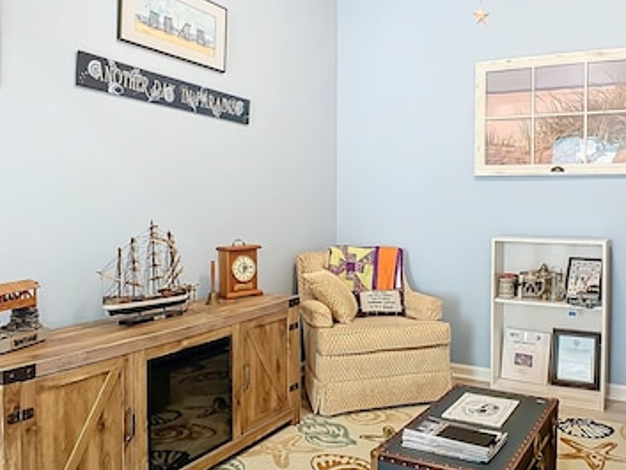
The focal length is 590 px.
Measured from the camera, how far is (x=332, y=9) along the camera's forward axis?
13.4ft

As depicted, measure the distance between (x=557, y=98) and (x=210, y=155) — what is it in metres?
2.06

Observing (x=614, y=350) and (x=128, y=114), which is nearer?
(x=128, y=114)

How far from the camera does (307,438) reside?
112 inches

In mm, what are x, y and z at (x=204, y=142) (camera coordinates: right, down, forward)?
(-550, -483, 3121)

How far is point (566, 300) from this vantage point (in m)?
3.27

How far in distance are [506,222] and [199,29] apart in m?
2.11

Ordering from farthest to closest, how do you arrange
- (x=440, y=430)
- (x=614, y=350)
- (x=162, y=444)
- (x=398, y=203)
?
1. (x=398, y=203)
2. (x=614, y=350)
3. (x=162, y=444)
4. (x=440, y=430)

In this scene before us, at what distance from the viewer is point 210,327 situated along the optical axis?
8.16 ft

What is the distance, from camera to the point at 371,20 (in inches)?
159

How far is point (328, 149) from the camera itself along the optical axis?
4108 millimetres

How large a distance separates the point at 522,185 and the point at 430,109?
80cm

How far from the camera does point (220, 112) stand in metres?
3.20

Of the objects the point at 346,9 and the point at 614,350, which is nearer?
the point at 614,350

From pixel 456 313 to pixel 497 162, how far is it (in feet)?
3.34

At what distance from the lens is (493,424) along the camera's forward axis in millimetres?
1968

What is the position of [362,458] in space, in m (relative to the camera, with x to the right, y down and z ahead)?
(0.23, 0.99, 2.62)

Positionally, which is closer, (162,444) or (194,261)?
(162,444)

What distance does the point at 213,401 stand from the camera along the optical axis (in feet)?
8.35

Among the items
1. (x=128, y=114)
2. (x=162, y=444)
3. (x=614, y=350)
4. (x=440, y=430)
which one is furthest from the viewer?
(x=614, y=350)

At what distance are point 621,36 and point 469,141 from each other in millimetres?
1064

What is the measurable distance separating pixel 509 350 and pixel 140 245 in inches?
88.1

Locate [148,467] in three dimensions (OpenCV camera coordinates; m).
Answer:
(-0.59, 0.84, 2.23)
